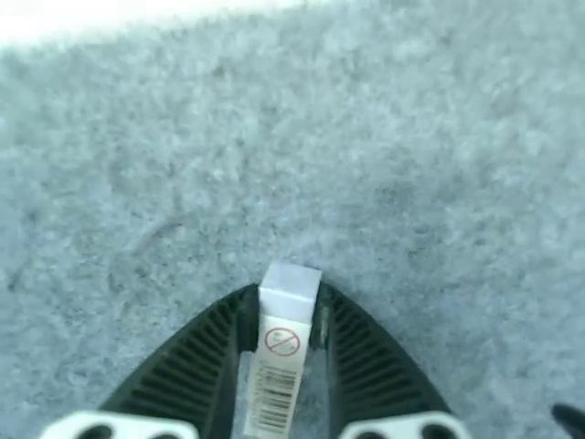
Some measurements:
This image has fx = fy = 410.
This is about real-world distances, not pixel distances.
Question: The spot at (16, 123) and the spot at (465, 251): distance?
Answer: Best guess: 13.3 centimetres.

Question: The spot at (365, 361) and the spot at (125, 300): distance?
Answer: Best guess: 8.1 centimetres.

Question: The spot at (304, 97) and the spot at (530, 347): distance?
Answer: Best guess: 10.6 centimetres.

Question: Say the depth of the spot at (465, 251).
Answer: I'd estimate 12.1 centimetres.

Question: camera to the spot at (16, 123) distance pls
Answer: I'd say 11.5 centimetres.

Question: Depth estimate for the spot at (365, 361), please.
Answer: The spot at (365, 361) sits about 9.4 centimetres away.

